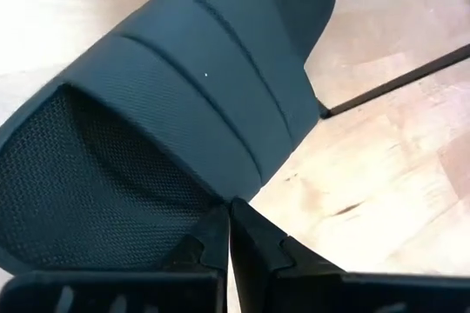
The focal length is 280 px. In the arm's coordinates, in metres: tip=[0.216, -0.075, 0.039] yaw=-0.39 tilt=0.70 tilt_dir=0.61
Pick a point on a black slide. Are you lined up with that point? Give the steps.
Black slide: at (149, 130)
Where the gripper would land if it went straight down: (173, 213)
Error right in the picture ≈ -0.031 m
Error up in the picture ≈ 0.025 m
Picture right, in the arm's axes = (cos(yaw), sin(yaw)) = (cos(-0.39), sin(-0.39)) = (0.925, -0.380)
Picture up, in the arm's axes = (-sin(yaw), cos(yaw)) = (0.380, 0.925)
Move = error right × picture right + error up × picture up = -0.031 × (0.925, -0.380) + 0.025 × (0.380, 0.925) = (-0.019, 0.035) m
Target = tip + move = (0.216, -0.075) + (-0.019, 0.035) = (0.197, -0.040) m
Distance to move = √((-0.019)² + 0.035²) = 0.040 m
Lined up (within 0.02 m)? 0.040 ≥ 0.02, so no
